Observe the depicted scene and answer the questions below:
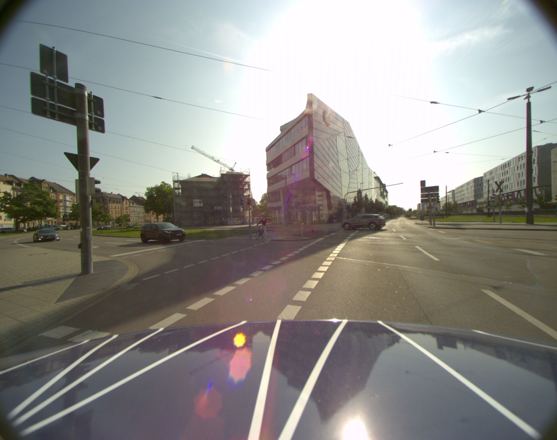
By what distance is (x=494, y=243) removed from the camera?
369 inches

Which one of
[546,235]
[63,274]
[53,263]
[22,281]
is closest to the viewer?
[22,281]

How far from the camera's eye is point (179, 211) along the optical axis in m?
52.0

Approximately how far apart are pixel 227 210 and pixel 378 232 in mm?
47379

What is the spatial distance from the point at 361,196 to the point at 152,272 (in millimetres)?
38036

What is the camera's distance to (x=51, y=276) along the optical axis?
6.72 metres

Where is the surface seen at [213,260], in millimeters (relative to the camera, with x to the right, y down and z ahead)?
(-2905, 1680, 8535)

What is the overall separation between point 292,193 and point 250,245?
1478 inches

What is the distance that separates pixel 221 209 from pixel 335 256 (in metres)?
51.5

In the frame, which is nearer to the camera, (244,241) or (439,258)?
(439,258)

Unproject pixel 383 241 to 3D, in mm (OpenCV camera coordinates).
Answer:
(6026, 1102, 11393)

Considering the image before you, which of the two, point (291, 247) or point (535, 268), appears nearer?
point (535, 268)

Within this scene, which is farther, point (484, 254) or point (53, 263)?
point (53, 263)

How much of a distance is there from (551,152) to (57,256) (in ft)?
453

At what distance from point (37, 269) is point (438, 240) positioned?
1882 centimetres

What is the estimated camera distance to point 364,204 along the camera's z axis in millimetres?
46129

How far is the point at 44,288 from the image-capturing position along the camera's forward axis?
18.1 feet

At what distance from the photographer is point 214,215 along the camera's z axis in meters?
56.5

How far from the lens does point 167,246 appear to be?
14402mm

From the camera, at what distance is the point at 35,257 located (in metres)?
11.2

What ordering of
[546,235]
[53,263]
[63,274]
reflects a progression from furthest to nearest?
[546,235] → [53,263] → [63,274]

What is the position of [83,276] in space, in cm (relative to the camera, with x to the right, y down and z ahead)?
(-633, 175, 633)

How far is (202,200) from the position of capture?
177 ft
